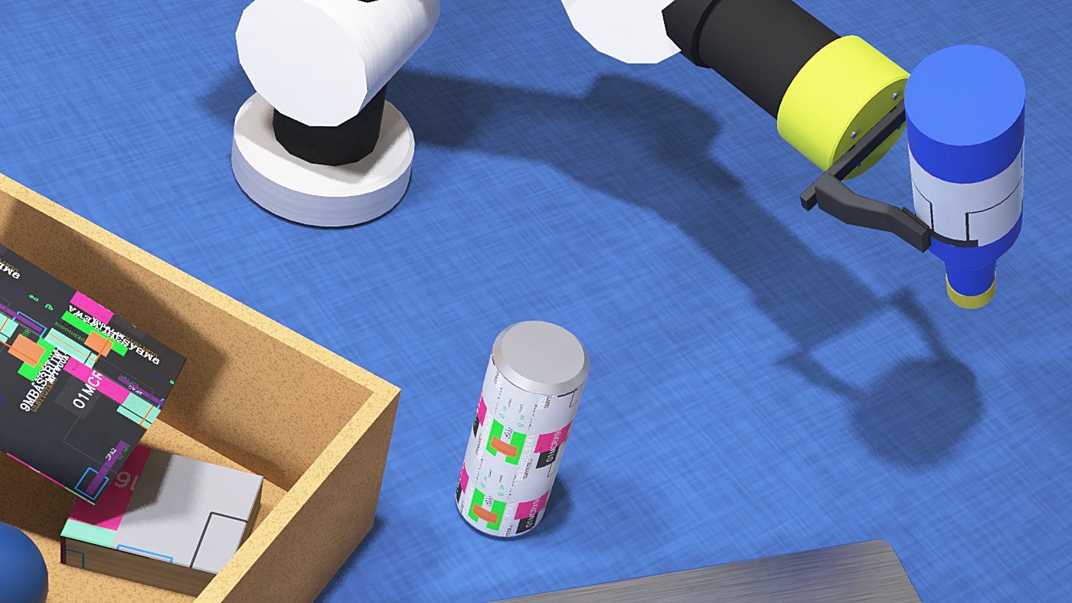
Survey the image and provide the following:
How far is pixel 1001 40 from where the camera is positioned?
1.45m

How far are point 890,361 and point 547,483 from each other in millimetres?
308

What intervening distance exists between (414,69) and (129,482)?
1.503ft

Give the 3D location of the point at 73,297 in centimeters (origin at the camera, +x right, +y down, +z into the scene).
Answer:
(-24.1, -0.2, 88.5)

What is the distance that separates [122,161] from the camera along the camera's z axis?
113.6 cm

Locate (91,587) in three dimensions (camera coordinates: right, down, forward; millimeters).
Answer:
(-236, 152, 900)

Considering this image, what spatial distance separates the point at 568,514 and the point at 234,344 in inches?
8.91

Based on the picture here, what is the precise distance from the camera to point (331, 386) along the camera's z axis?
0.89 m

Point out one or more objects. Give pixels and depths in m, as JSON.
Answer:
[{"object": "can", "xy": [521, 427], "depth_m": 0.905}, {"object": "box", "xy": [164, 521], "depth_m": 0.906}]

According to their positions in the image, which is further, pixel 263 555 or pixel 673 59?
pixel 673 59

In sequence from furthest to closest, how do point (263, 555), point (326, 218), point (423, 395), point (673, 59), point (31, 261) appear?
point (673, 59) → point (326, 218) → point (423, 395) → point (31, 261) → point (263, 555)

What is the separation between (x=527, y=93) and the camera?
1.27m

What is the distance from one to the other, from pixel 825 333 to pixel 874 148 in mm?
189

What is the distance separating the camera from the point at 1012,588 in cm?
102.6

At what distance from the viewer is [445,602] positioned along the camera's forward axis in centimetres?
94.0

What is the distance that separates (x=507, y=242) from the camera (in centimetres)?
115.3

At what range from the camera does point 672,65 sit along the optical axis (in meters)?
1.33

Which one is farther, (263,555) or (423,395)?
(423,395)
